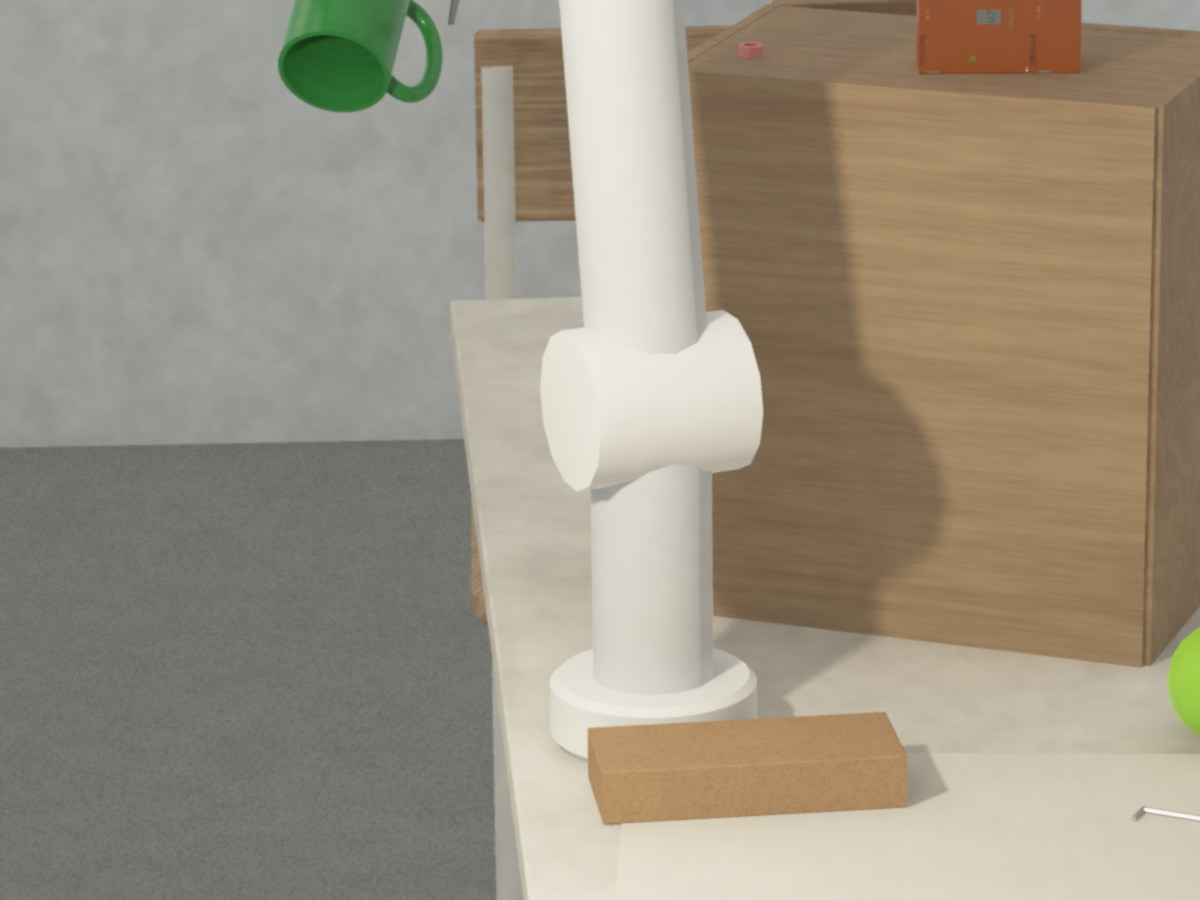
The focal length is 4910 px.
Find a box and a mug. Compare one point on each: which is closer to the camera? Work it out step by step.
Box: pixel (746, 767), depth ≈ 250.7 cm
Mug: pixel (354, 52), depth ≈ 292.8 cm
Depths: 250.7 < 292.8
Closer to the camera: box
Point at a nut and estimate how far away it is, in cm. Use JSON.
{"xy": [750, 50], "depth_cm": 274.1}
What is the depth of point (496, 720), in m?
4.132
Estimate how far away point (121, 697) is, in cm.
518.4
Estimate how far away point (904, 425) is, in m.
2.730
